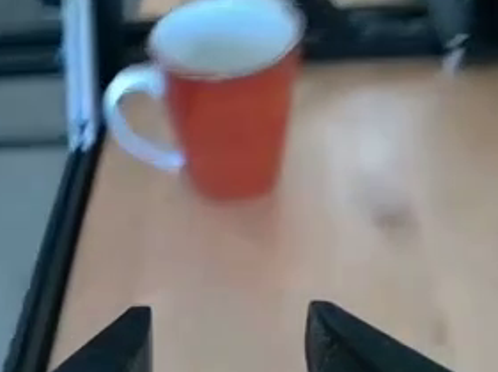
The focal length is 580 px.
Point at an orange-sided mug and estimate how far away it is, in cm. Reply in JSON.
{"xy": [225, 52], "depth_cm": 34.8}
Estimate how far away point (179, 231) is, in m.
0.414
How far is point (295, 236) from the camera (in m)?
0.397
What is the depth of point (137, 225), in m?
0.424
